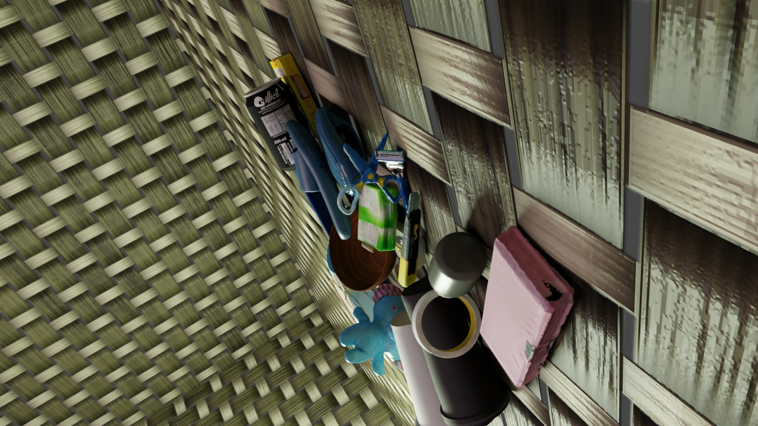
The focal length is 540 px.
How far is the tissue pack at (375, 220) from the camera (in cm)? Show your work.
Edge pixels: (386, 181), (383, 251)
Physical span ≈ 10.7 cm
Span in pixels = √((386 − 383)² + (251 − 181)²) = 70 px
Depth = focal length × physical span ÷ span in pixels = 540 × 10.7 ÷ 70 = 82.5 cm
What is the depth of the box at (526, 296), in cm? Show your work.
Edge pixels: (536, 249), (514, 385)
Physical span ≈ 14.8 cm
Span in pixels = √((536 − 514)² + (385 − 249)²) = 138 px
Depth = focal length × physical span ÷ span in pixels = 540 × 14.8 ÷ 138 = 57.9 cm
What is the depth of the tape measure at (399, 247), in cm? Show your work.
Edge pixels: (421, 226), (421, 266)
Physical span ≈ 6.1 cm
Span in pixels = 266 − 226 = 40 px
Depth = focal length × physical span ÷ span in pixels = 540 × 6.1 ÷ 40 = 82.3 cm
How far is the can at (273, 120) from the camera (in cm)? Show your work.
Edge pixels: (252, 89), (294, 169)
Physical span ≈ 15.5 cm
Span in pixels = √((294 − 252)² + (169 − 89)²) = 90 px
Depth = focal length × physical span ÷ span in pixels = 540 × 15.5 ÷ 90 = 93.0 cm
